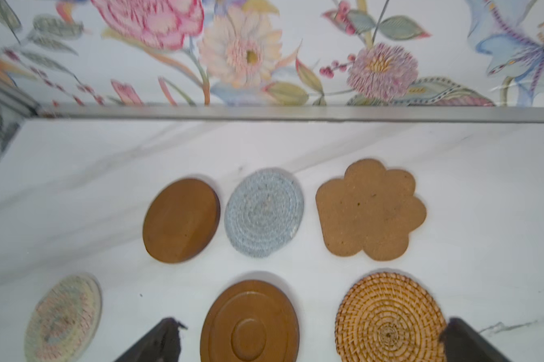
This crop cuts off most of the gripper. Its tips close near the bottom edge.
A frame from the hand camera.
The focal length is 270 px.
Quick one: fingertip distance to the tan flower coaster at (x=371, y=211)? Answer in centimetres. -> ~23.2 centimetres.
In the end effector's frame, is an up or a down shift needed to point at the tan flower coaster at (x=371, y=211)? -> Down.
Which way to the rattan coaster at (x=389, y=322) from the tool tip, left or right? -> Right.
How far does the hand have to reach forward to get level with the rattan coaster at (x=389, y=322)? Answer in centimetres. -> ~12.1 centimetres.
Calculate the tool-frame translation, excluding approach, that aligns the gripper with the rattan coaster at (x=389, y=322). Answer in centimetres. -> Right: 7.8 centimetres; down: 14.8 centimetres.
